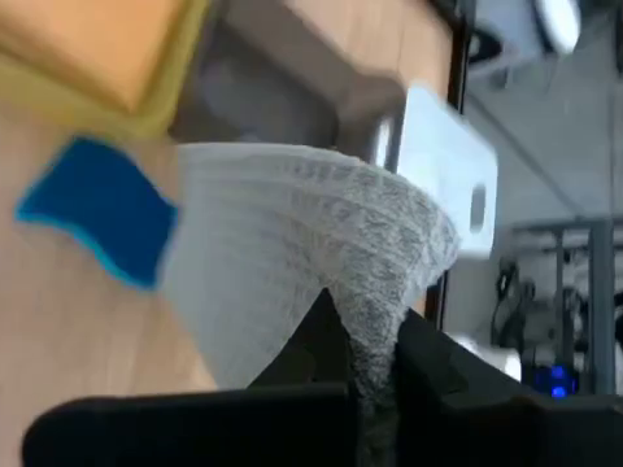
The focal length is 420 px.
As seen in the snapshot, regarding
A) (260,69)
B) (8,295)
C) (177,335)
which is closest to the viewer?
(8,295)

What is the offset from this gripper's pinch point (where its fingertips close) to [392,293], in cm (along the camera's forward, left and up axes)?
(-2.8, -0.2, 0.8)

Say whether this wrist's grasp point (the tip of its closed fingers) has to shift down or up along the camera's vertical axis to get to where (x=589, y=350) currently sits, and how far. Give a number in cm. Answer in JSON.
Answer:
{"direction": "down", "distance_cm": 59.9}

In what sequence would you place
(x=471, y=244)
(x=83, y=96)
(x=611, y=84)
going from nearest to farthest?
1. (x=83, y=96)
2. (x=471, y=244)
3. (x=611, y=84)

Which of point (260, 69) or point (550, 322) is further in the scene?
point (550, 322)

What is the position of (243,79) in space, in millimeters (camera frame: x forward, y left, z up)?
(372, 60, 136)

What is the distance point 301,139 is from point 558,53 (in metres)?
2.07

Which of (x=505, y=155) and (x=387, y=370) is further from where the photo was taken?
(x=505, y=155)

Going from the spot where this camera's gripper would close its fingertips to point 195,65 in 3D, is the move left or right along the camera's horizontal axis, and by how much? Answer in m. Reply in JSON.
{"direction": "left", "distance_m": 0.087}

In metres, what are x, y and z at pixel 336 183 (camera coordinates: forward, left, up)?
(0.099, -0.006, 0.012)

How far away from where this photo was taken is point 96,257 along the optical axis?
0.28 metres

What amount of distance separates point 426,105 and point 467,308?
2.20m

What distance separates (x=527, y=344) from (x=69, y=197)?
2.72m

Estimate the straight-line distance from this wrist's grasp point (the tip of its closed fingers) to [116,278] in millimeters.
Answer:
233

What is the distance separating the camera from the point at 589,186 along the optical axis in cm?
417.7

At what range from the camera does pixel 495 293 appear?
2646 millimetres

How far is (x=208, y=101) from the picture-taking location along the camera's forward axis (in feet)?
1.14

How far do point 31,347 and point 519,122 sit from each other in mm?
3423

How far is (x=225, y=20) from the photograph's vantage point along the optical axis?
1.179ft

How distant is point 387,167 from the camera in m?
0.39

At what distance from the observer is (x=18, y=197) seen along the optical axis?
25.6 cm

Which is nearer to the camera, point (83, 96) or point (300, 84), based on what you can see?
point (83, 96)

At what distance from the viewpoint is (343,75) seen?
404mm

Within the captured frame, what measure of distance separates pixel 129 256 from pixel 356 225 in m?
0.23

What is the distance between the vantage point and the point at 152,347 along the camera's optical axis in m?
0.30

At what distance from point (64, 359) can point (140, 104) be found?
17.0cm

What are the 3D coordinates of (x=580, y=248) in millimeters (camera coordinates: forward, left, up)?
(2577, -1710, -94)
